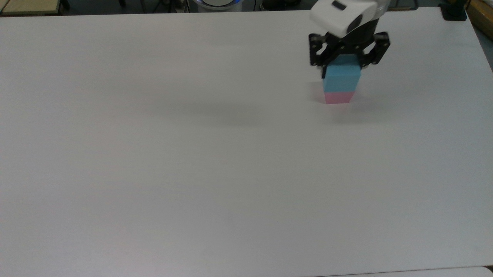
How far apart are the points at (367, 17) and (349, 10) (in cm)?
3.7
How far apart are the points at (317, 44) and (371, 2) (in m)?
0.135
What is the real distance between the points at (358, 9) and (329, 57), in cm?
14.9
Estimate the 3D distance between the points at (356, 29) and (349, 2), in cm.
6.4
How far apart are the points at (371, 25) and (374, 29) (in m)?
0.022
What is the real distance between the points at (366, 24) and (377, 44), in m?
0.091
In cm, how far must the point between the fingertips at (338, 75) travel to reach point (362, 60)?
6.5
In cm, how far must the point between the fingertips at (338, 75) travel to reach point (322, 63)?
6.5
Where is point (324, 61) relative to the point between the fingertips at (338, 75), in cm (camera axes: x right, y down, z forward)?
-4.0, -1.6, -5.2
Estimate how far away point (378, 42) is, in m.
0.606
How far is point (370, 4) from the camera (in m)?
0.483
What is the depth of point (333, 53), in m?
0.615
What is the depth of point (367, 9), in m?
0.487
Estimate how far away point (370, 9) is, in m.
0.492
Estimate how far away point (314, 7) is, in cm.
50.2
